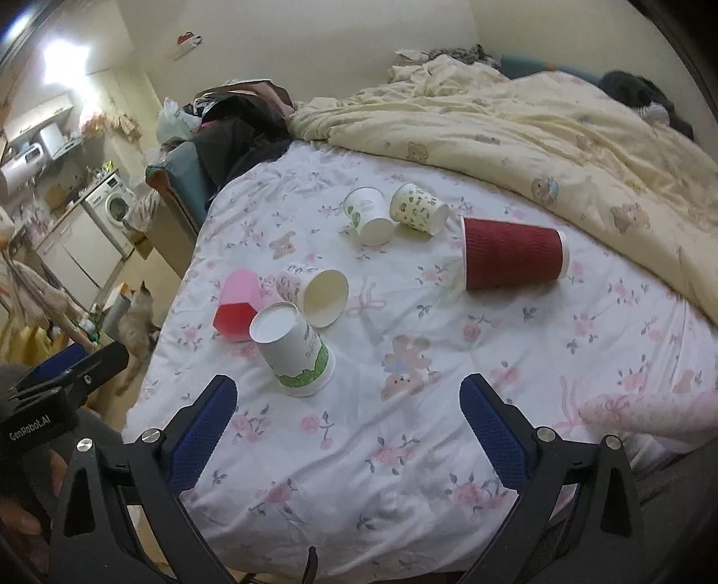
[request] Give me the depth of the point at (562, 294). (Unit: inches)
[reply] 10.0 inches
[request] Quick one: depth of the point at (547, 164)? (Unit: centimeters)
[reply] 33.0 centimeters
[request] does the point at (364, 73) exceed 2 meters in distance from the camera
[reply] No
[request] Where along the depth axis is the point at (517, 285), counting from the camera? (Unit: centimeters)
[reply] 28.8 centimeters
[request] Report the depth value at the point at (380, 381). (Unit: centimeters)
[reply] 26.7 centimeters
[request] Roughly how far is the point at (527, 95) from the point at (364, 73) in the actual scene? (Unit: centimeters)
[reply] 106.6 centimeters
